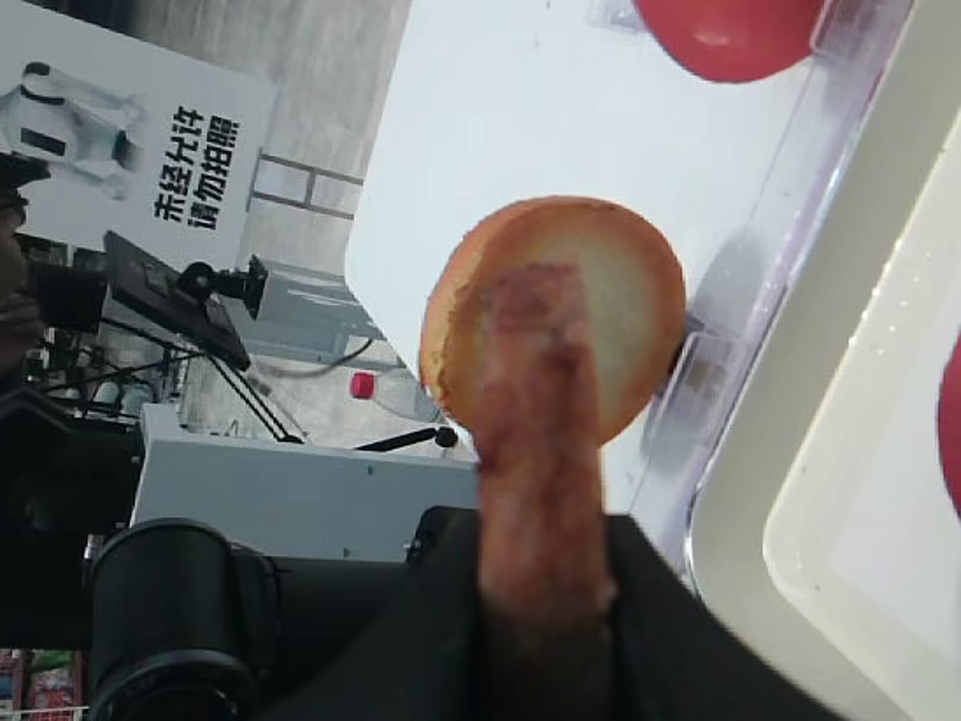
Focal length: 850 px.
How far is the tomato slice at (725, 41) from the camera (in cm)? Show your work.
True size ≈ 4.6 cm
Opposite edges: (658, 41), (809, 41)
Size in the image = 809 − 658 = 151 px
Distance from the camera = focal length × true size / size in the image = 850 × 4.6 / 151 = 25.9 cm
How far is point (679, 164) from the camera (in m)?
0.347
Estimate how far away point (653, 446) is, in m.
0.333
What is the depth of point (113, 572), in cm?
39.1
